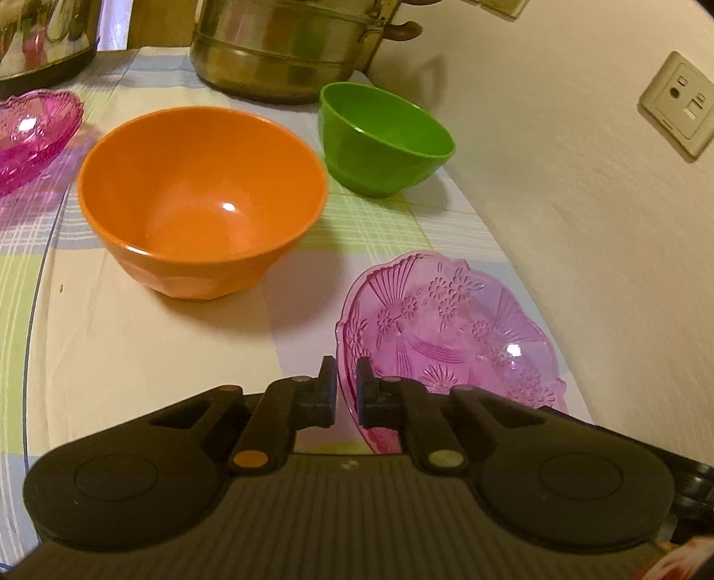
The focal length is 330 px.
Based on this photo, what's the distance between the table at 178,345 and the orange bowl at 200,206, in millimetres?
106 millimetres
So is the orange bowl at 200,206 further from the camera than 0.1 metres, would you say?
yes
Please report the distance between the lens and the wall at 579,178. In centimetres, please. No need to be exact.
28 centimetres
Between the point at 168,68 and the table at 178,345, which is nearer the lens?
the table at 178,345
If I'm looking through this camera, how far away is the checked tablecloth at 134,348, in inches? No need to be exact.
6 inches
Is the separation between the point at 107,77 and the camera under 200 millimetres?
no
